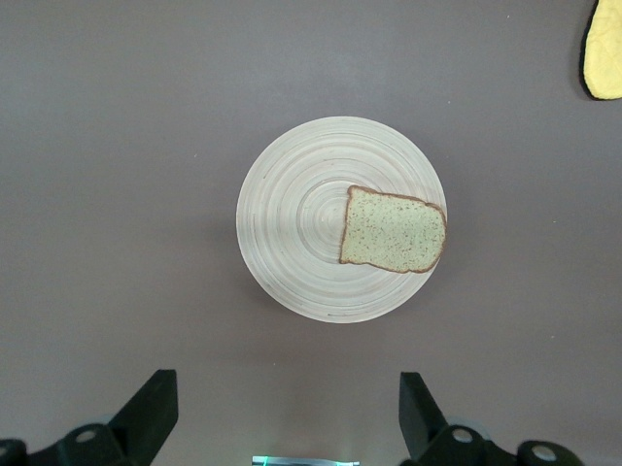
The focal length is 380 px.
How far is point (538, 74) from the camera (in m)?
0.514
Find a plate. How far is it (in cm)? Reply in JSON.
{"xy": [290, 218], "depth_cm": 56.1}
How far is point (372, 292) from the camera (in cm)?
57.0
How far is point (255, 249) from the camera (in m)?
0.556
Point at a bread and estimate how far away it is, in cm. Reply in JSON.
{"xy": [394, 232], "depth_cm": 53.2}
